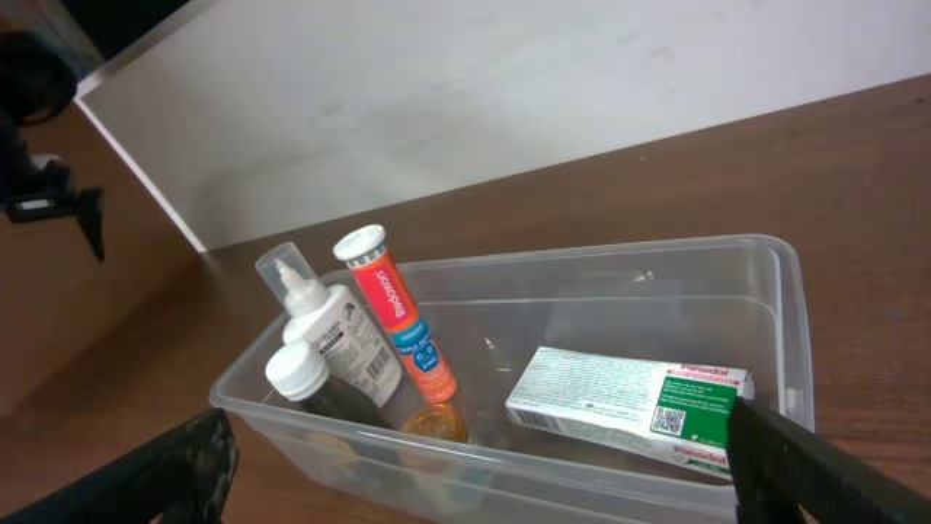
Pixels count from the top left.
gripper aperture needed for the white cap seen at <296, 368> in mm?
Roughly 32 millimetres
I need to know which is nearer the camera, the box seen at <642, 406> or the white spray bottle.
The box
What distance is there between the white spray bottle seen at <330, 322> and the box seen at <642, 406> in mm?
Roughly 210 millimetres
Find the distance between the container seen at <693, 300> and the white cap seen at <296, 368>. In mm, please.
Roughly 218 millimetres
